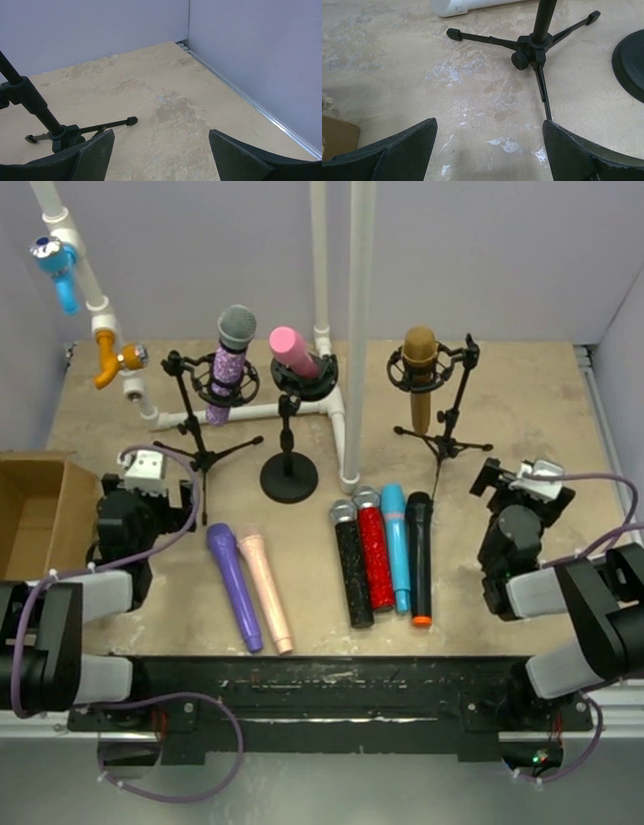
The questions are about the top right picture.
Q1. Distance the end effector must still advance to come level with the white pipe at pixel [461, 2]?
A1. 18.1 cm

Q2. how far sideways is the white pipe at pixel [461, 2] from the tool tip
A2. 4.4 cm to the left

